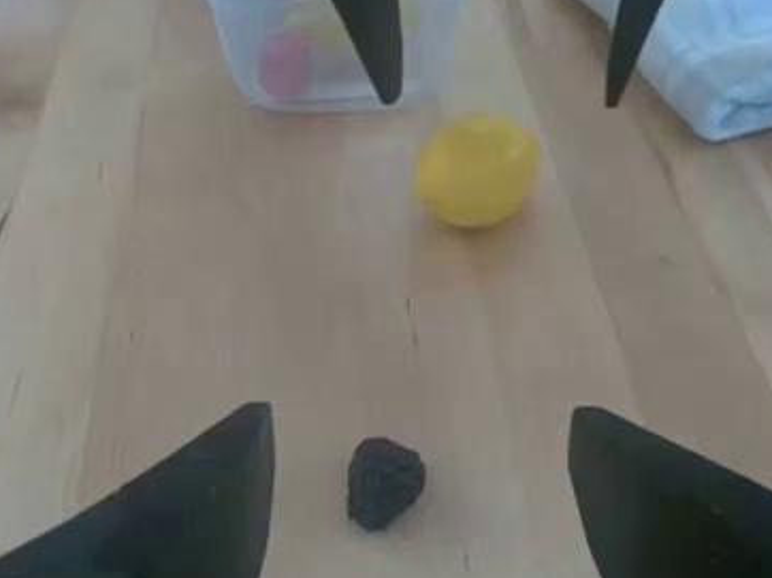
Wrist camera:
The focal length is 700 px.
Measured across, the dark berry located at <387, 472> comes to 2.2 cm.
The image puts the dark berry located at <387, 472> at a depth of 20.9 cm.
